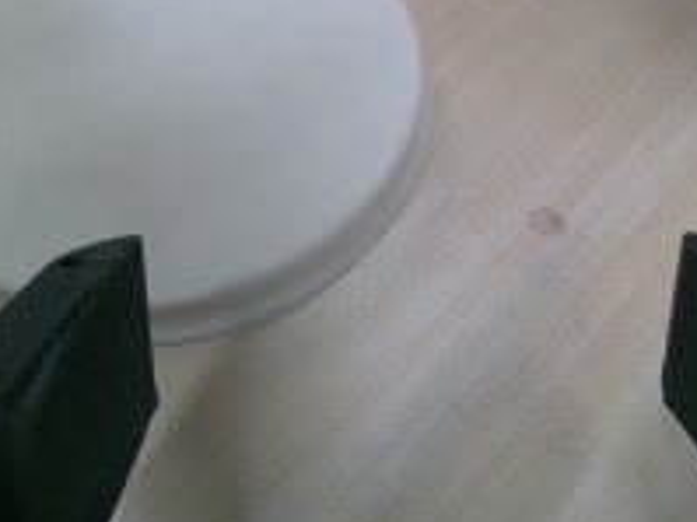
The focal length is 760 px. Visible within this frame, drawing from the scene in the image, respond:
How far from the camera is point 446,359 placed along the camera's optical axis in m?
0.126

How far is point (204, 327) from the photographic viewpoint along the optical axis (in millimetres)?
127

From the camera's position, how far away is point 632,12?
16.9 centimetres

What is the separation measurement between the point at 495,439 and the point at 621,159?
63 mm

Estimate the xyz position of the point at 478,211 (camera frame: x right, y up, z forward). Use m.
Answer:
(0.024, 0.009, 0.141)

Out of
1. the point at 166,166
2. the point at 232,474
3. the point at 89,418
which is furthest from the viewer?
the point at 166,166

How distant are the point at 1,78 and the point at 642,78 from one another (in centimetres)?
13.0

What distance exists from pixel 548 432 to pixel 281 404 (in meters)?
0.042

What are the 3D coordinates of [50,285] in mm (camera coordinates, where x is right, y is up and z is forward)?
(-32, -3, 82)

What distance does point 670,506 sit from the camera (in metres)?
0.113

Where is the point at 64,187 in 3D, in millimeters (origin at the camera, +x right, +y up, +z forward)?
(-51, 13, 136)

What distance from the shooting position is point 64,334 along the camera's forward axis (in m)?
0.074

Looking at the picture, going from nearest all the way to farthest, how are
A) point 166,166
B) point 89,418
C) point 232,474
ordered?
point 89,418, point 232,474, point 166,166

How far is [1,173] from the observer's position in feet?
0.451

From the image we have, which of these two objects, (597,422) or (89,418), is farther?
(597,422)

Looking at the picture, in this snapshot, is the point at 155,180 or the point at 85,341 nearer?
the point at 85,341

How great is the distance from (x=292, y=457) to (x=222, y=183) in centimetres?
5.0

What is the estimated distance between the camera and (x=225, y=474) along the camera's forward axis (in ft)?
0.381

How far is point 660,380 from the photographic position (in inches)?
4.86

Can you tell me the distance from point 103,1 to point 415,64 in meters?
0.067

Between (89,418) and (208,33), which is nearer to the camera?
(89,418)

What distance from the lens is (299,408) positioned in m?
0.122

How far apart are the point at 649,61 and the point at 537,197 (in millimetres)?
46
